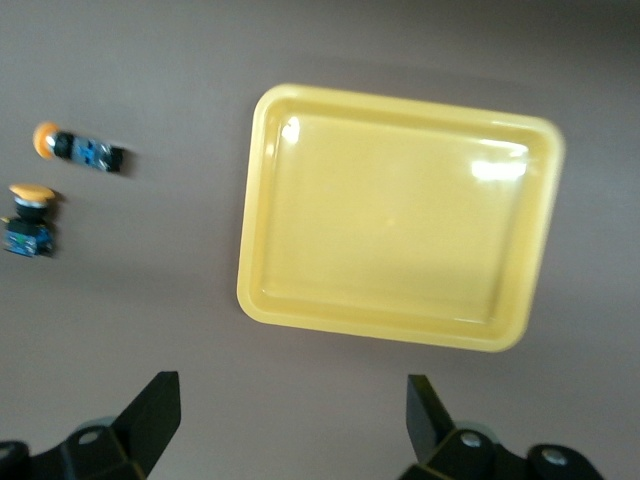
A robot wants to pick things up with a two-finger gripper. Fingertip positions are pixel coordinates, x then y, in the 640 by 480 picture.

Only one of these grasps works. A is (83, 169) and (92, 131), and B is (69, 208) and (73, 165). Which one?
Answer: A

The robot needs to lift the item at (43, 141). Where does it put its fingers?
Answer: [[85, 172], [91, 128]]

